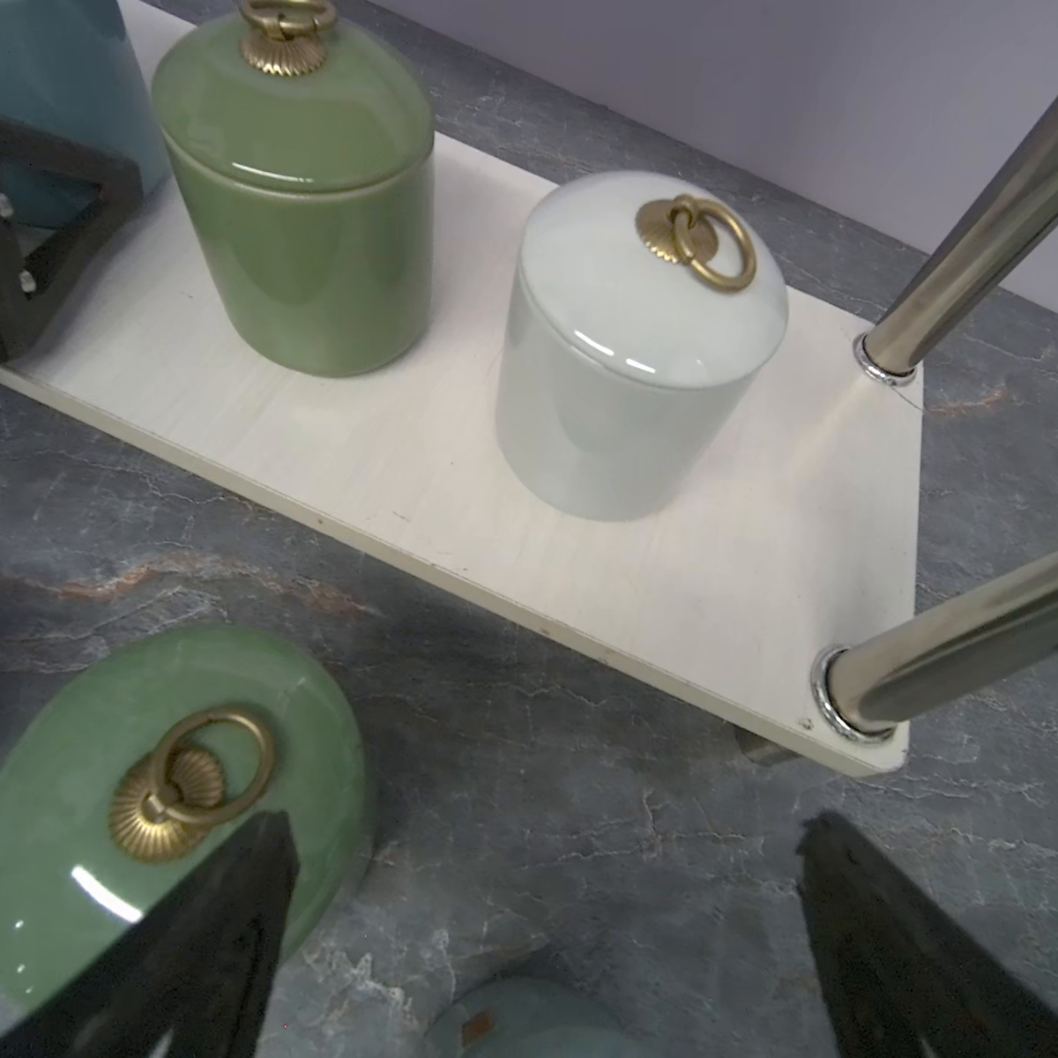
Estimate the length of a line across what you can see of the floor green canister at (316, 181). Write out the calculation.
Real size ≈ 7.2 cm
Edge pixels: (191, 219), (432, 147)
Apparent size = √((432 - 191)² + (219 - 147)²) = 252 px
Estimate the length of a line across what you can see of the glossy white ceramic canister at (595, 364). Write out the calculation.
Real size ≈ 9.6 cm
Edge pixels: (518, 475), (711, 199)
Apparent size = √((711 - 518)² + (475 - 199)²) = 337 px
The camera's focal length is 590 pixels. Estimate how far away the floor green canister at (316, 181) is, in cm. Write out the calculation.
Depth = focal length × real size / apparent size = 590 × 7.2 / 252 = 16.9 cm
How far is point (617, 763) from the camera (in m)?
0.24
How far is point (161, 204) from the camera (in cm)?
24.2
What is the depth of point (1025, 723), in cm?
28.1
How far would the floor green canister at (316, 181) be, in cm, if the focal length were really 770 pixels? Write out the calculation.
Depth = focal length × real size / apparent size = 770 × 7.2 / 252 = 22.0 cm
